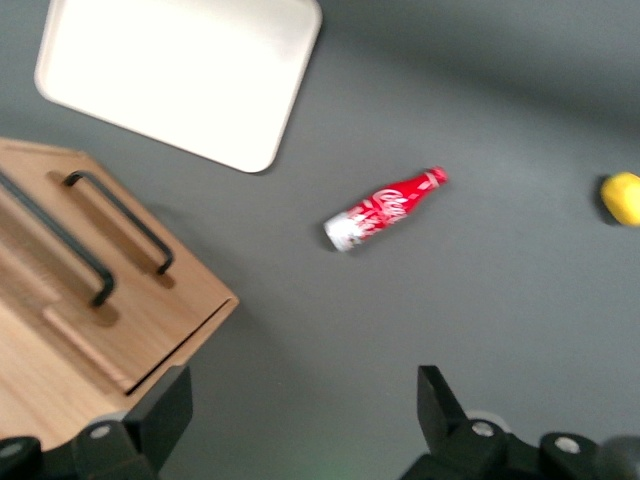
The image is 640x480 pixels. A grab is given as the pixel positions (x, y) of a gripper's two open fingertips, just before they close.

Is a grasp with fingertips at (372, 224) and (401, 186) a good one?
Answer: No

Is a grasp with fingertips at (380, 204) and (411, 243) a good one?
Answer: No

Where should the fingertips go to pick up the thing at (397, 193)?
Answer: [[374, 184], [398, 225]]

